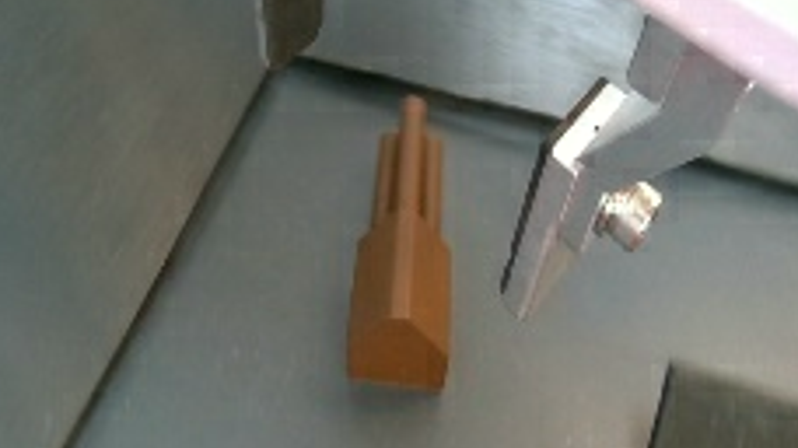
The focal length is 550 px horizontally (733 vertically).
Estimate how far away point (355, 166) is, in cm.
28.6
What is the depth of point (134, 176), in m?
0.24
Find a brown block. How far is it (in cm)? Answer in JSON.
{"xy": [400, 320], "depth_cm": 19.6}
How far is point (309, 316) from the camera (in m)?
0.24
